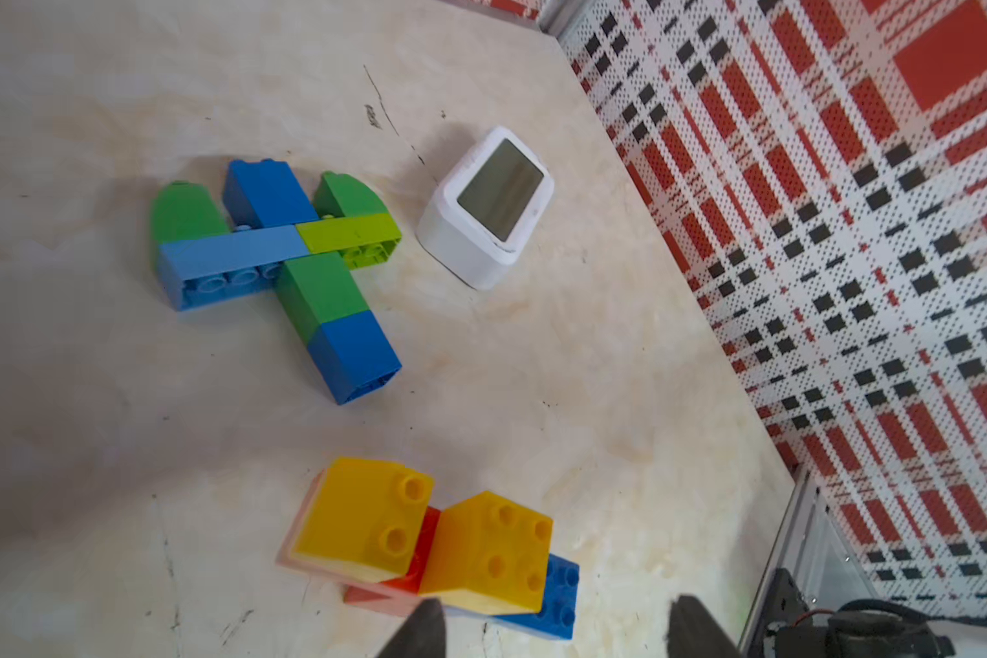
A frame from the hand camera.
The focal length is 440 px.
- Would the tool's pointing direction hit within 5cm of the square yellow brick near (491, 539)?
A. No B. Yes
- B.
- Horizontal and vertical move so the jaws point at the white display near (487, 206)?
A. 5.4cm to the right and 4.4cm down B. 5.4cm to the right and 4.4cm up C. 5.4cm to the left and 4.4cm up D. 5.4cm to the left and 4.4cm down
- C.
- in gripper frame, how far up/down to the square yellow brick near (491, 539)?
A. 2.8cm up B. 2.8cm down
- B.
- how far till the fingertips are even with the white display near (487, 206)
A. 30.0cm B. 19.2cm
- A.
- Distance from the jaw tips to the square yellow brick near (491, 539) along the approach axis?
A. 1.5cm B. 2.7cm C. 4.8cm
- C.
